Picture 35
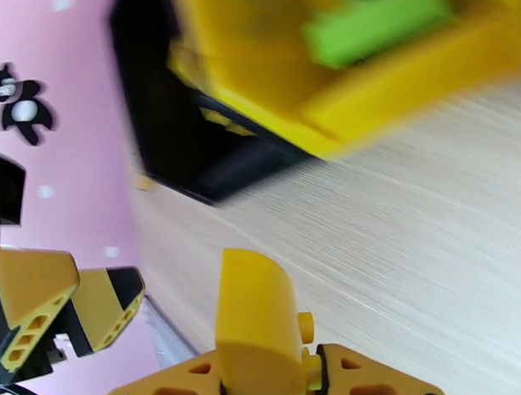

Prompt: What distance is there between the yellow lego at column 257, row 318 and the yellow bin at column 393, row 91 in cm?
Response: approx. 9.5 cm

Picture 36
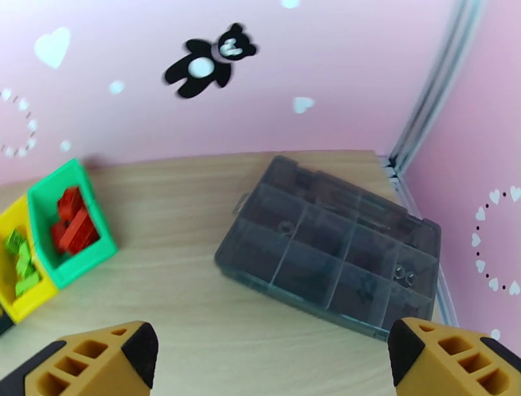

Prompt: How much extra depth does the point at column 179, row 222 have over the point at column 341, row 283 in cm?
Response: approx. 9.3 cm

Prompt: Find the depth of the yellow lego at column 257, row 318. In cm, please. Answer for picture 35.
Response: approx. 6.9 cm

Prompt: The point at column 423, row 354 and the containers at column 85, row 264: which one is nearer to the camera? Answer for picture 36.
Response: the point at column 423, row 354

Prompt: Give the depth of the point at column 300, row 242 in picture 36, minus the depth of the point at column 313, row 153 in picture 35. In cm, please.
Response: 17.9 cm

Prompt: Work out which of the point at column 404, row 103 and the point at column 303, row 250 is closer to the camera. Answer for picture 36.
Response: the point at column 303, row 250

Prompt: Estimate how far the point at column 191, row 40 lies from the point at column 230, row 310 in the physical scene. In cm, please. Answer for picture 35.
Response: approx. 12.1 cm

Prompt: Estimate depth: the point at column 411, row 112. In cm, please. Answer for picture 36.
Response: approx. 46.7 cm

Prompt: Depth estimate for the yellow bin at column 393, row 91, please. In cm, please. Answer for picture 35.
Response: approx. 11.9 cm

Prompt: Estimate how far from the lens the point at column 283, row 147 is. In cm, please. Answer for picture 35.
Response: approx. 17.0 cm

